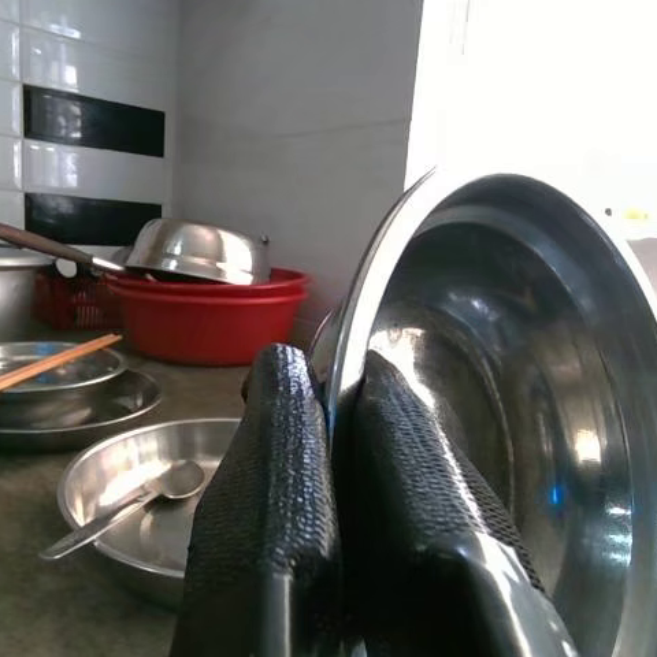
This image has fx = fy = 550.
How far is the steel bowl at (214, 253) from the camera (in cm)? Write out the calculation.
Actual span: about 17.4 cm
Edges: (136, 241), (267, 261)
Span in the image = sqrt((267 - 136)^2 + (261 - 241)^2) = 133 px
Depth = focal length * actual span / span in the image = 550 * 17.4 / 133 = 72.0 cm
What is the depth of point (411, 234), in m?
0.10
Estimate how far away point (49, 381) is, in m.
0.46
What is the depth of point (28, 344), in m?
0.53
